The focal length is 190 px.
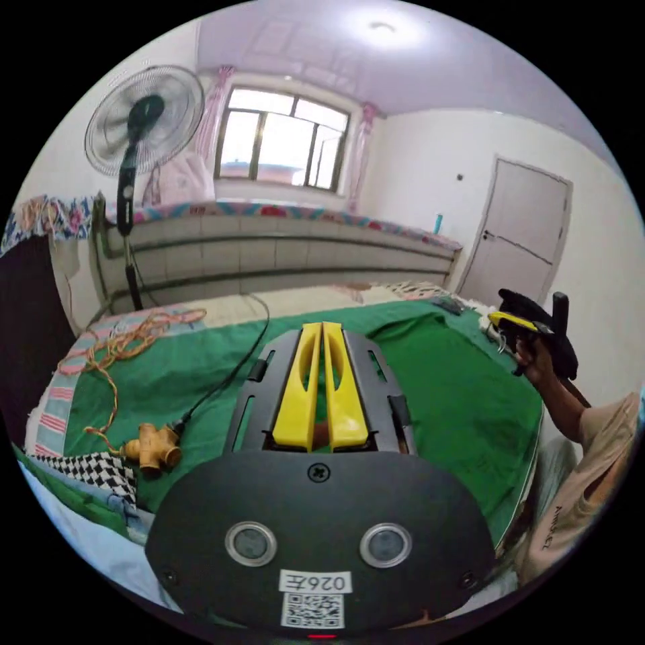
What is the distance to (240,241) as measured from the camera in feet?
3.659

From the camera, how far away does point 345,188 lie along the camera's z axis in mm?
3157

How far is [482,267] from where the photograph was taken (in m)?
2.212

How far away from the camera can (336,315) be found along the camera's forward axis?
28.84 inches

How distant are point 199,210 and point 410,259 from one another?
6.965 feet

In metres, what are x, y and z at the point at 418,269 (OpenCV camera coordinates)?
(1.197, -0.756, 2.228)

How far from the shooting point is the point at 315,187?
3067mm

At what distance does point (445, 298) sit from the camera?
1140 millimetres

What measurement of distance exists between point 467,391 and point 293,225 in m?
1.372

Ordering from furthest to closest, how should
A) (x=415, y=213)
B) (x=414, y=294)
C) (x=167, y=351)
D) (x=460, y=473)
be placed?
(x=415, y=213), (x=414, y=294), (x=167, y=351), (x=460, y=473)

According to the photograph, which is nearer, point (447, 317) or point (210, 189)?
point (447, 317)

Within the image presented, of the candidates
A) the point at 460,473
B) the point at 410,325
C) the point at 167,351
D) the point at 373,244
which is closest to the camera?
the point at 460,473

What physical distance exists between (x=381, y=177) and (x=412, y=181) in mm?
793

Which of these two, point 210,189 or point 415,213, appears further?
point 415,213

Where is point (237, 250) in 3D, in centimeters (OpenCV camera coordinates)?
(-60.5, -52.5, 113.8)

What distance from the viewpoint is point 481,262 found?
220.1cm

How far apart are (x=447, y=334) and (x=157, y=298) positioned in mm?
1777

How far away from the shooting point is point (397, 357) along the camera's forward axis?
0.600 metres

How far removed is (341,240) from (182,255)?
120.5 centimetres

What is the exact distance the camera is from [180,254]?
3.141 ft

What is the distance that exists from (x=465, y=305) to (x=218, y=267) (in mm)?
1773

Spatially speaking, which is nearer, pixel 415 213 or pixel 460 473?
pixel 460 473

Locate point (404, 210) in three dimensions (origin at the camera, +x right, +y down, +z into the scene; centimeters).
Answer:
(148.6, -223.3, 302.7)
